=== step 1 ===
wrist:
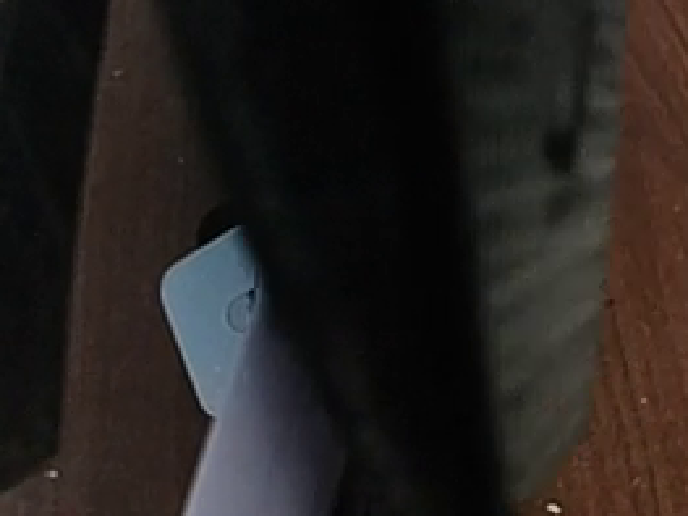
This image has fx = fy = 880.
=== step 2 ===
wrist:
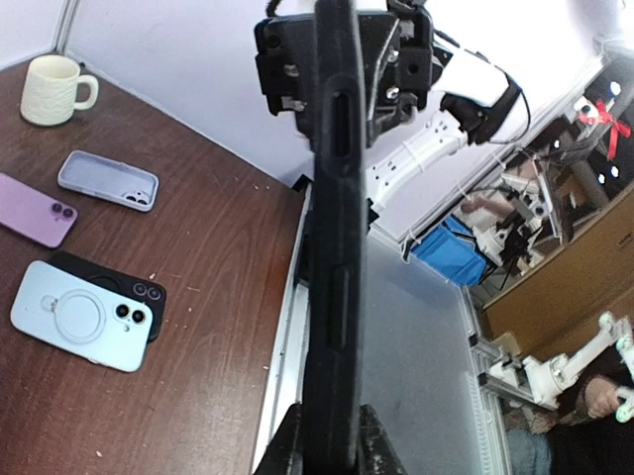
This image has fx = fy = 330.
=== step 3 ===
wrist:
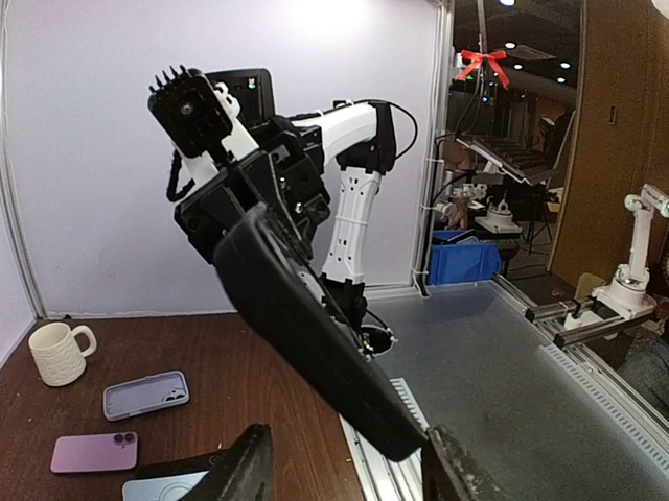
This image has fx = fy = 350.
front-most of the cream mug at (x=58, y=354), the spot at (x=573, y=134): The cream mug at (x=58, y=354)
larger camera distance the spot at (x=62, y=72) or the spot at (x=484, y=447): The spot at (x=62, y=72)
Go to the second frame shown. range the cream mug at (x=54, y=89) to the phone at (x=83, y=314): 0.36 metres
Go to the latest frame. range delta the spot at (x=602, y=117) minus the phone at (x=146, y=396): 1.55 metres
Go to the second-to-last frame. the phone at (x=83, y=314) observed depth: 0.27 metres
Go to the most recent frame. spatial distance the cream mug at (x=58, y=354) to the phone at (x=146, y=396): 0.19 metres
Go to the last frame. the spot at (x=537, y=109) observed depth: 3.50 metres
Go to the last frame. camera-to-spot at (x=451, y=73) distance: 0.68 metres
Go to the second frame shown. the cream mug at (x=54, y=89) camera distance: 0.35 metres
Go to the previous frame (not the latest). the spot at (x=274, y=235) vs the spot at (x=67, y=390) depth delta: 0.34 metres
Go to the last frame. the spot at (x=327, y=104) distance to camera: 0.68 metres
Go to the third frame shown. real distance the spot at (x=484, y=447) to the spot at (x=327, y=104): 0.69 metres
